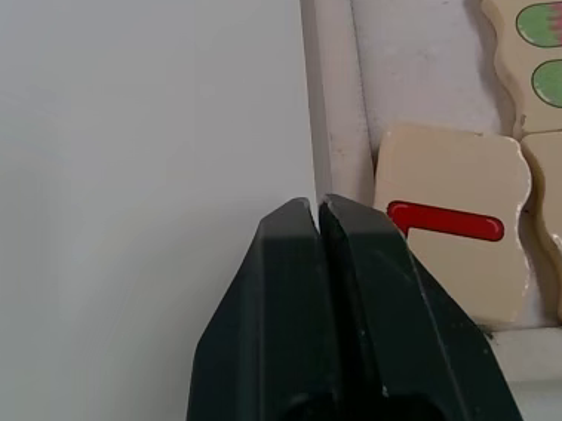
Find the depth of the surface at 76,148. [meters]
0.125 meters
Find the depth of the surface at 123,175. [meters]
0.122 meters
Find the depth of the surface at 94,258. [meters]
0.117 meters
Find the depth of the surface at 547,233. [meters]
0.106 meters
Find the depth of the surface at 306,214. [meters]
0.093 meters
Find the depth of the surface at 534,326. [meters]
0.105 meters
